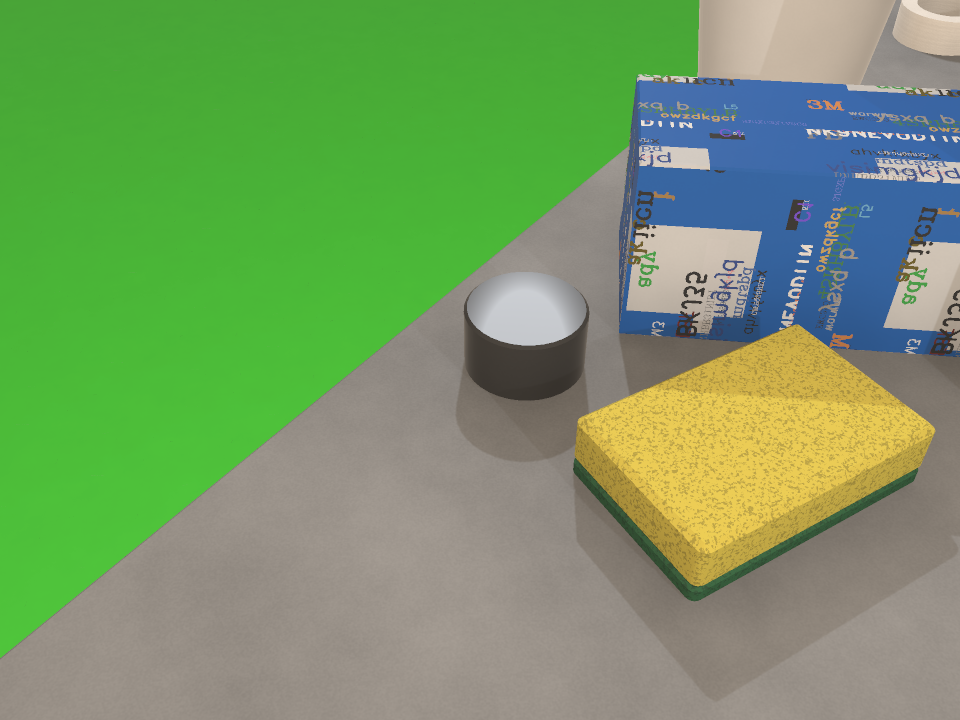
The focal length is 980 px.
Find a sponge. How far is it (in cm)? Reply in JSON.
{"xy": [747, 457], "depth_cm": 28.3}
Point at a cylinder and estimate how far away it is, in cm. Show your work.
Position in the image: (525, 335)
Edge pixels: (464, 336), (586, 336)
Apparent size = 586 - 464 = 122 px
Actual size: about 4.1 cm
Distance = focal length * actual size / apparent size = 980 * 4.1 / 122 = 32.9 cm
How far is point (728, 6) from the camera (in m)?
0.397
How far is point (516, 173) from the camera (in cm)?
226.2
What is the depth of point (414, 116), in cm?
247.3
